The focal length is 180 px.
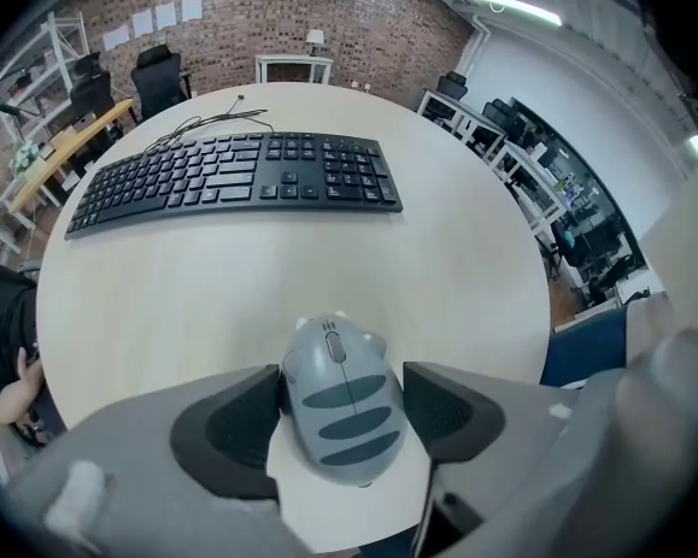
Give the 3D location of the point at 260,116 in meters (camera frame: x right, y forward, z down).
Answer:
(-0.159, 0.249, -0.302)

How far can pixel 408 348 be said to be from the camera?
137 millimetres

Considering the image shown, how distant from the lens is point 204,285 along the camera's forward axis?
0.379ft

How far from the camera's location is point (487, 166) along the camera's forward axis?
1.319 feet

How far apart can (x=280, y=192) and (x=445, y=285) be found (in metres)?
0.182

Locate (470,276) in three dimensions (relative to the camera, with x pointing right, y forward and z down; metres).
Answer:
(0.138, 0.187, -0.002)

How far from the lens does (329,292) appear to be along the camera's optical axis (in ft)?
0.456

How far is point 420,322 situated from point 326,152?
7.87 inches

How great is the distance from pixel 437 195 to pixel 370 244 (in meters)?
0.156

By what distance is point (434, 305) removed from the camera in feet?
0.522

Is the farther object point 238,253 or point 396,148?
point 396,148

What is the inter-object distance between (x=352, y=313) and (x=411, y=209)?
0.491ft

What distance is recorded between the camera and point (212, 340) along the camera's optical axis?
10.3cm

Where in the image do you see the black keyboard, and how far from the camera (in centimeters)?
(233,175), 14.4 centimeters

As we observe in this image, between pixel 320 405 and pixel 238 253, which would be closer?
pixel 320 405

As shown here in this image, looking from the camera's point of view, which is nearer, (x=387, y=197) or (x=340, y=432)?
(x=340, y=432)

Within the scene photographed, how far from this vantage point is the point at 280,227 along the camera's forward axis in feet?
0.495

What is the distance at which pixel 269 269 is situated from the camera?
0.439 ft
